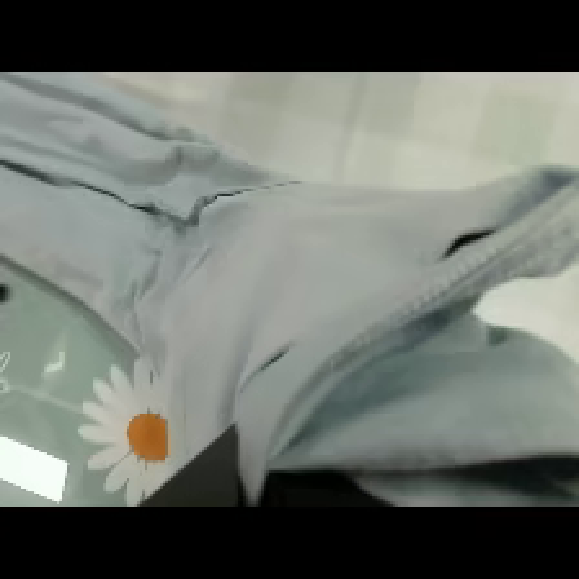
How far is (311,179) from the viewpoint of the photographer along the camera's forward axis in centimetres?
38.1

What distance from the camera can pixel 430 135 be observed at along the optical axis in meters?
0.36

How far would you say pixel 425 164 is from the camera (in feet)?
1.18

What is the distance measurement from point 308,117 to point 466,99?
0.09m

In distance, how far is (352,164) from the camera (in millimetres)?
372

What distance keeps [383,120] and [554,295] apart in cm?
14.8

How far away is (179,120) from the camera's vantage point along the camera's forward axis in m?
0.40

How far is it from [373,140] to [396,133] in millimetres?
14

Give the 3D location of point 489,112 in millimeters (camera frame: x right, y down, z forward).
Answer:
(139, -122, 346)

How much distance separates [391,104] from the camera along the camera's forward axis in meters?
0.36

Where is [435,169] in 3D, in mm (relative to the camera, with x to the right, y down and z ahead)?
(112, -93, 360)

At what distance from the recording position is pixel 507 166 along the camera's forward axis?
1.147ft

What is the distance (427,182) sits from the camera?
36.2 cm

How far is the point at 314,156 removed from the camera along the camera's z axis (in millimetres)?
378

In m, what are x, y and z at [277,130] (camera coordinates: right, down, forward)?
(0.017, -0.123, 0.381)

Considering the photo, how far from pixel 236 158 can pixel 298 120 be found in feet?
0.15

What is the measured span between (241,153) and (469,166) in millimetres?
141

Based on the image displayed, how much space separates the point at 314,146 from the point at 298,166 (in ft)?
0.05
